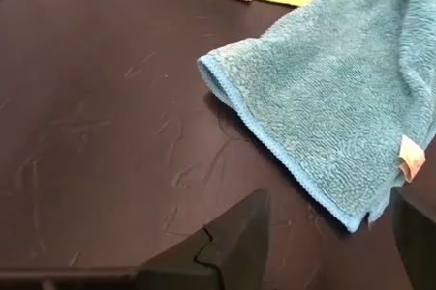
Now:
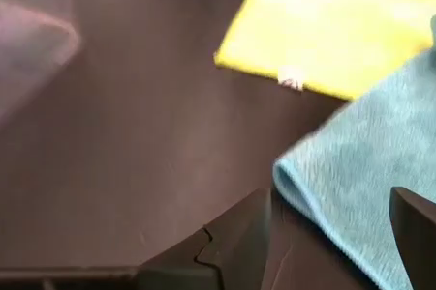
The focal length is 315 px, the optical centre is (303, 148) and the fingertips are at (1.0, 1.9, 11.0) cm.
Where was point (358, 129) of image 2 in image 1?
[298, 29]
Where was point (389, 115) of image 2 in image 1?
[336, 17]
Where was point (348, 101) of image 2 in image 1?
[299, 8]
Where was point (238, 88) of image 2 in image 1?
[185, 3]
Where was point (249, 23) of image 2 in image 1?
out of view
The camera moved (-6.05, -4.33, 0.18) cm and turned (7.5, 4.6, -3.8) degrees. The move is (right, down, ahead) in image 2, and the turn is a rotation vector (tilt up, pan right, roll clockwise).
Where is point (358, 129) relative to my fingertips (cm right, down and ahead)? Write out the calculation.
Match in image 1: (298, 29)
Lens distortion: small
Without the rotation = (298, 29) rotated by (-7.5, -4.6, 3.8) degrees = (280, 73)
Parallax in x = 280 − 358 = -78 px
Pixels from centre = 280 − 303 = -23 px
Depth = (focal length × move right − pixels from centre × move ahead) ÷ parallax = (315 × (-6.05) − (-23) × 0.18) ÷ (-78) = (-1905.75 − (-4.14)) ÷ (-78) = -1901.61 ÷ (-78) = 24.4 cm
Right of the camera = (x − centre x) × depth ÷ focal length = (358 − 303) × 24.4 ÷ 315 = 4.3 cm
Down from the camera = (y − centre y) × depth ÷ focal length = (129 − 148) × 24.4 ÷ 315 = -1.5 cm
Offset = (right, down, depth) − fingertips = (4.3, -1.5, 24.4) − (1.0, 1.9, 11.0) = (3.3, -3.4, 13.4) cm
Is that point where the fingertips would close? no
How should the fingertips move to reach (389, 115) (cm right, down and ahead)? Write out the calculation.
Match in image 1: (336, 17)
Lens distortion: small
Without the rotation = (336, 17) rotated by (-7.5, -4.6, 3.8) degrees = (317, 65)
Parallax in x = 317 − 389 = -72 px
Pixels from centre = 317 − 303 = 14 px
Depth = (focal length × move right − pixels from centre × move ahead) ÷ parallax = (315 × (-6.05) − 14 × 0.18) ÷ (-72) = (-1905.75 − 2.52) ÷ (-72) = -1908.27 ÷ (-72) = 26.5 cm
Right of the camera = (x − centre x) × depth ÷ focal length = (389 − 303) × 26.5 ÷ 315 = 7.2 cm
Down from the camera = (y − centre y) × depth ÷ focal length = (115 − 148) × 26.5 ÷ 315 = -2.8 cm
Offset = (right, down, depth) − fingertips = (7.2, -2.8, 26.5) − (1.0, 1.9, 11.0) = (6.2, -4.7, 15.5) cm
Is that point where the fingertips would close? no
